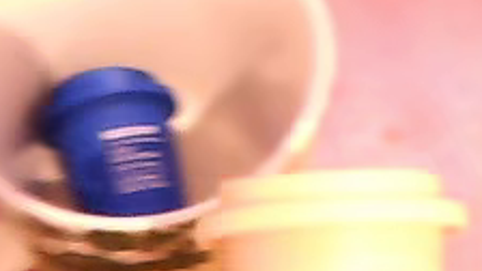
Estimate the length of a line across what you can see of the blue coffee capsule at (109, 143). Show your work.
Actual size ≈ 2.9 cm
Edges: (55, 151), (175, 135)
Size in the image = √((175 - 55)² + (151 - 135)²) = 121 px
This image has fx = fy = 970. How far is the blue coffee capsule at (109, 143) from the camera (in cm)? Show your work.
Depth = focal length · actual size / size in the image = 970 · 2.9 / 121 = 23.2 cm
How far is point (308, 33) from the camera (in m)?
0.206
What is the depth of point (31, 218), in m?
0.182
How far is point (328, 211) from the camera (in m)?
0.111
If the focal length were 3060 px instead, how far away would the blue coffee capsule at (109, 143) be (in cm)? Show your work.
Depth = focal length · actual size / size in the image = 3060 · 2.9 / 121 = 73.3 cm
